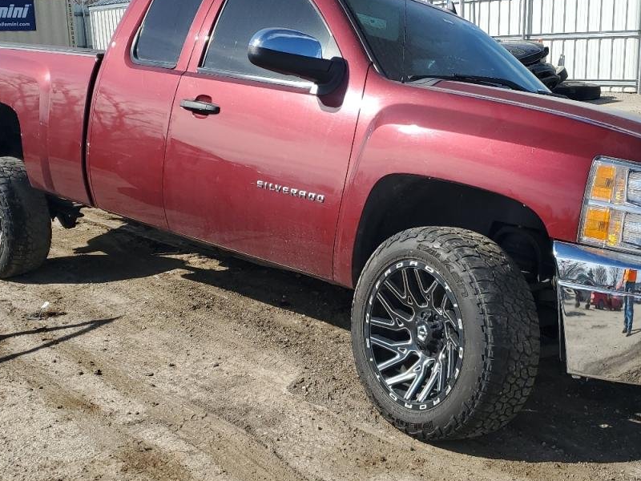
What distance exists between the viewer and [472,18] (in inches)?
864

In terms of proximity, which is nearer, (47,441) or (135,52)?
(47,441)

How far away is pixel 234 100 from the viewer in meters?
3.93

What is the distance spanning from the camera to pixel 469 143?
3031 mm

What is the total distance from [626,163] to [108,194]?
3016 millimetres

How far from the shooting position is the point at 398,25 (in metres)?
3.95

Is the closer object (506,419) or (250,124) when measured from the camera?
(506,419)

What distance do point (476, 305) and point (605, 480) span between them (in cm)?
83

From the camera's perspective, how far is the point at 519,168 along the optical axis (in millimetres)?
2904

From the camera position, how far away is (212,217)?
409cm

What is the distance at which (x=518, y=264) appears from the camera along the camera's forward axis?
3.51 meters

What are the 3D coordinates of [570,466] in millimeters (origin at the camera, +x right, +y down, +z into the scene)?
(973, 882, 3050)

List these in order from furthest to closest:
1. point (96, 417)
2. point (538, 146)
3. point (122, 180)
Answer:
point (122, 180)
point (96, 417)
point (538, 146)

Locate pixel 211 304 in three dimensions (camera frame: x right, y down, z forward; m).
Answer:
(-0.69, 0.40, 5.03)

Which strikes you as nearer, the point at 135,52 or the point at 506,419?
the point at 506,419

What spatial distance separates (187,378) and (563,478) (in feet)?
6.05

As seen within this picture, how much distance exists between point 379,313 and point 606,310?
0.96 m

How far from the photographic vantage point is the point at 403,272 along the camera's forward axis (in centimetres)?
322

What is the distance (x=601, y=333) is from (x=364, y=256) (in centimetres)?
118

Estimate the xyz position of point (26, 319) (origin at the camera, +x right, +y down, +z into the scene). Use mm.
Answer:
(-1751, 470, 4819)

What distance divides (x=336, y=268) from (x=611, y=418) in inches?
54.9

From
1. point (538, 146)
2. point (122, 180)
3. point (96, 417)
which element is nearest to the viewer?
point (538, 146)

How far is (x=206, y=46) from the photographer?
13.9ft
